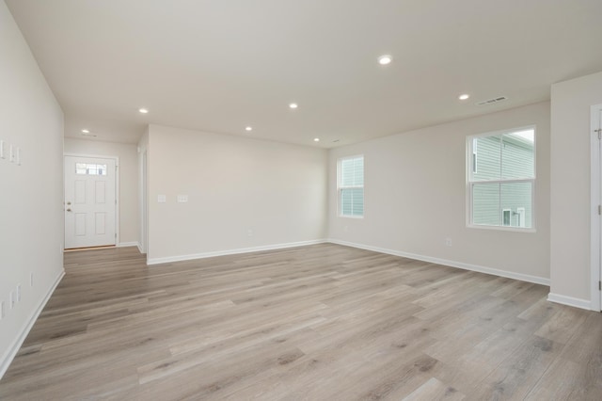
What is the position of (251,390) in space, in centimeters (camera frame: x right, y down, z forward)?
(-30, 116, 165)

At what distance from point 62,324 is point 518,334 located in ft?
13.5

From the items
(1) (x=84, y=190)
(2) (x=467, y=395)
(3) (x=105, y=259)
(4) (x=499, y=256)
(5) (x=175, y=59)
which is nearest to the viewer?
(2) (x=467, y=395)

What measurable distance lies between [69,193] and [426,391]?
296 inches

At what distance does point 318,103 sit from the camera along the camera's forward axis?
3785mm

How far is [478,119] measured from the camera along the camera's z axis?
171 inches

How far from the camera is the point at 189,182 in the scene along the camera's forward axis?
521 cm

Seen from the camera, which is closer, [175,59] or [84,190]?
[175,59]

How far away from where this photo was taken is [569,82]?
119 inches

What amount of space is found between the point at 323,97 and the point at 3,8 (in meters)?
2.89

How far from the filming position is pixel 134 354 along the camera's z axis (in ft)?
6.65

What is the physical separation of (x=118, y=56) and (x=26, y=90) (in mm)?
814

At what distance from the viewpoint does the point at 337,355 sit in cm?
202

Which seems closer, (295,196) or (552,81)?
(552,81)

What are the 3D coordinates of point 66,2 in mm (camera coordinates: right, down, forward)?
(-1625, -1371, 1864)

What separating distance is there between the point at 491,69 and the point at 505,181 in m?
2.05

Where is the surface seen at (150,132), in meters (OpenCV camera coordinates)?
(-2.69, -1.22, 4.83)

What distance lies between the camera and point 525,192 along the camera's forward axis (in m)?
3.92

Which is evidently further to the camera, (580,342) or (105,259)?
(105,259)

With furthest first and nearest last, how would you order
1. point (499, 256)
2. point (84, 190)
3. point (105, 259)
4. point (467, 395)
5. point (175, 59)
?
1. point (84, 190)
2. point (105, 259)
3. point (499, 256)
4. point (175, 59)
5. point (467, 395)

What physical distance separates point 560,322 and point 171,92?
4.91 meters

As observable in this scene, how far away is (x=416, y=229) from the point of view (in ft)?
17.3

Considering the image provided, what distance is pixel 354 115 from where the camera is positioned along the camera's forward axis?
4.34 metres
